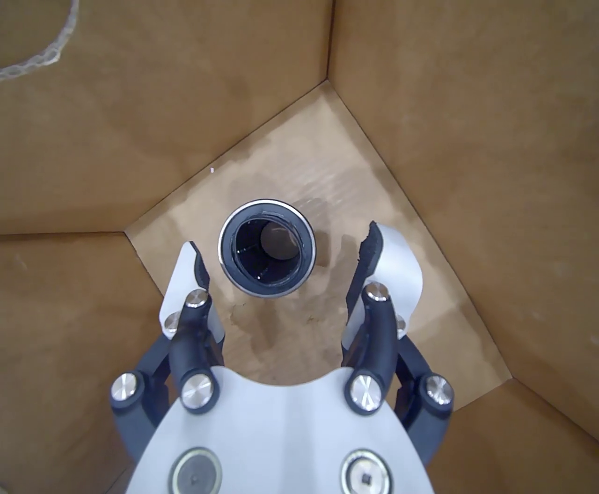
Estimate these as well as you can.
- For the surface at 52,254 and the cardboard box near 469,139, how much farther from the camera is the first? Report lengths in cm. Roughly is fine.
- 4 cm.
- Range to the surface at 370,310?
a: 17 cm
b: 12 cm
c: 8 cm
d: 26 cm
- c
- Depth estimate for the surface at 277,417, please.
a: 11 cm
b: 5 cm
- b
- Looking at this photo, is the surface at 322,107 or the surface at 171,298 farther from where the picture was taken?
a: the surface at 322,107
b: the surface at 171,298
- a
